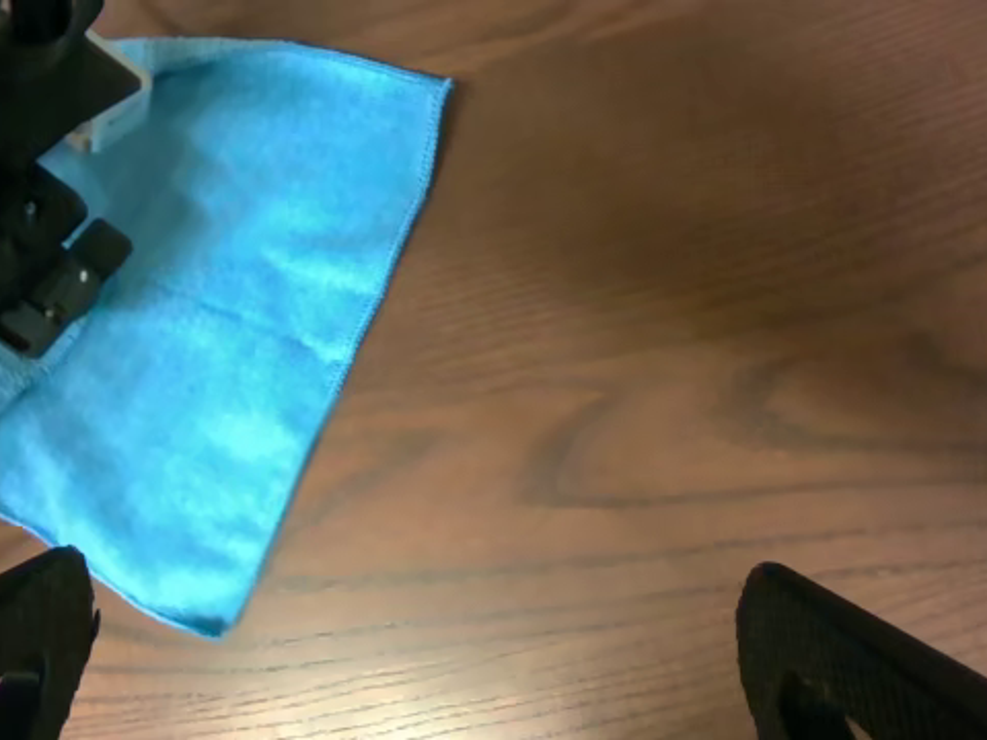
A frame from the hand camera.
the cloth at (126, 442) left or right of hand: Left
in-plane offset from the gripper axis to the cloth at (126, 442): Left 0.145m, down 0.103m
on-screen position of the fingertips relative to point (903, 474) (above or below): Below
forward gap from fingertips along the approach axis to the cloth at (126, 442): 0.217m
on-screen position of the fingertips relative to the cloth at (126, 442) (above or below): Below
